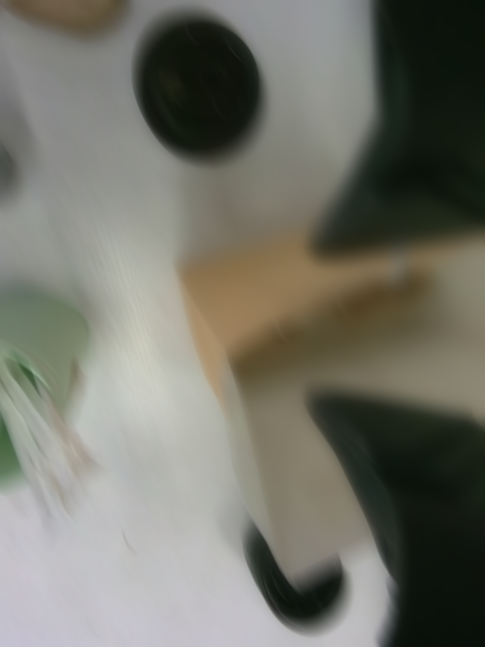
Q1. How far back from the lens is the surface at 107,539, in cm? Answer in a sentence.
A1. The surface at 107,539 lies at roughly 45.2 cm from the camera.

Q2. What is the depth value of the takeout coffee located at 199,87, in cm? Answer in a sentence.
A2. The distance from the camera to the takeout coffee located at 199,87 is 26.5 cm.

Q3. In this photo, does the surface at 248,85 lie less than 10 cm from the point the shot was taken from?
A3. No.

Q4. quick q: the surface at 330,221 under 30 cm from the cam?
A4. Yes.

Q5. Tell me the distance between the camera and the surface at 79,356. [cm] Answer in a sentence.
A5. The surface at 79,356 appears at a camera distance of 32.6 cm.

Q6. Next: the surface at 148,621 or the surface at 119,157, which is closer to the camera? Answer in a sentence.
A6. Comparing the surface at 148,621 with the surface at 119,157, the nearer to the camera is the surface at 119,157.

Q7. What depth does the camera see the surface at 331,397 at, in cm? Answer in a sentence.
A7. From where the picture was taken, the surface at 331,397 is about 11.9 cm away.

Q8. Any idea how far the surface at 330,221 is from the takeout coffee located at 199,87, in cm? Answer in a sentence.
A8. The actual distance between the surface at 330,221 and the takeout coffee located at 199,87 is close to 21.2 cm.

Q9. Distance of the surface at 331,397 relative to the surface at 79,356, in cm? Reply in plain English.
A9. Straight-line distance, the surface at 79,356 to the surface at 331,397: 26.2 cm.

